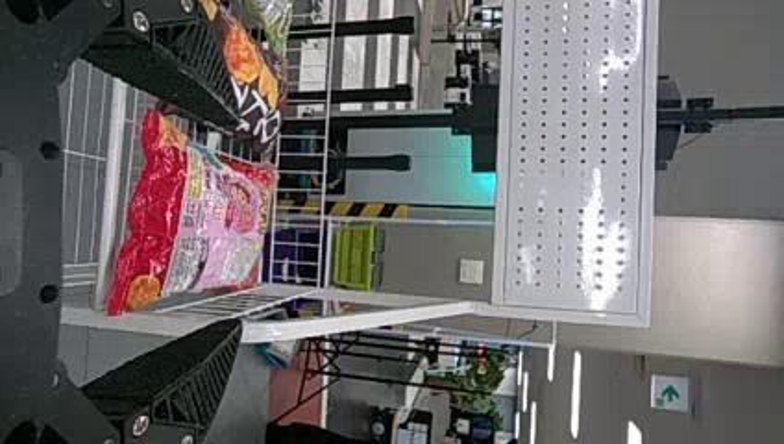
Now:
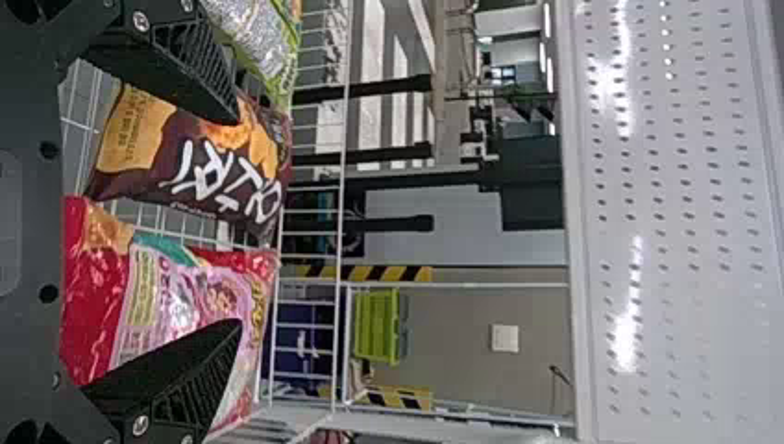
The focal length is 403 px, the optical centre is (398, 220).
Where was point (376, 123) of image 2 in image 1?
[360, 63]
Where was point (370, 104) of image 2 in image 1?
[355, 44]
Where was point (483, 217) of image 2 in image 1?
[455, 159]
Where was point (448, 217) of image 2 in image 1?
[423, 158]
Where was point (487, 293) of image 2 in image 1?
[457, 230]
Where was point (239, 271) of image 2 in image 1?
[249, 177]
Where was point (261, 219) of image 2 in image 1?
[264, 140]
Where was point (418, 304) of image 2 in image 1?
[394, 240]
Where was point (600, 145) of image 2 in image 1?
[526, 92]
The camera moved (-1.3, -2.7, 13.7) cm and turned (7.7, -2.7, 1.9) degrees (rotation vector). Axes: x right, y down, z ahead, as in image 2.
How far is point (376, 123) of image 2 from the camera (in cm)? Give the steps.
Match in image 1: (360, 63)
Lens distortion: small
With the camera's turn undone = (360, 63) rotated by (-7.7, 2.7, -1.9) degrees = (376, 124)
Disparity in y = 124 − 123 = 1 px, too small to triangulate
Depth ≈ 371.7 cm
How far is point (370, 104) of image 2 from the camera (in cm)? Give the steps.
Match in image 1: (355, 44)
Lens distortion: small
With the camera's turn undone = (355, 44) rotated by (-7.7, 2.7, -1.9) degrees = (371, 107)
Disparity in y = 107 − 104 = 3 px, too small to triangulate
Depth ≈ 356.4 cm
